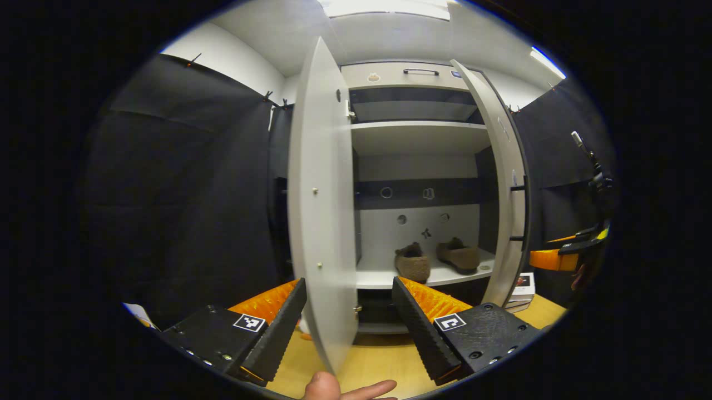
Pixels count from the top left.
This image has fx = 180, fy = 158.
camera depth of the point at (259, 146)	32.4 inches
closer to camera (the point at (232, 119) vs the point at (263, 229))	the point at (232, 119)
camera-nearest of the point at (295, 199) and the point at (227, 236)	the point at (295, 199)
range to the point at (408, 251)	19.3 inches
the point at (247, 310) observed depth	3.1 inches
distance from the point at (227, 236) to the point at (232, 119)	25.1 inches
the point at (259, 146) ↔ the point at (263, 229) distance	20.4 inches
